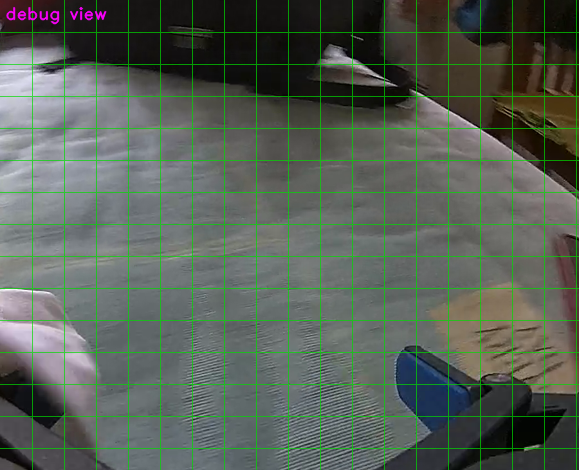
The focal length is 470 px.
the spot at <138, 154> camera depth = 0.321m
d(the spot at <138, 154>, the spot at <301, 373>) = 0.204m
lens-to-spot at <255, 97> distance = 0.438m
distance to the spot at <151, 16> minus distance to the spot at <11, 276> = 0.252m
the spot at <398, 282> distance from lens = 0.249m
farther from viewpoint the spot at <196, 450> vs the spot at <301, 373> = the spot at <301, 373>
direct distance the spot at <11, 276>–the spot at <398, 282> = 0.197m
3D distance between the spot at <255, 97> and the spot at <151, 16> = 0.154m
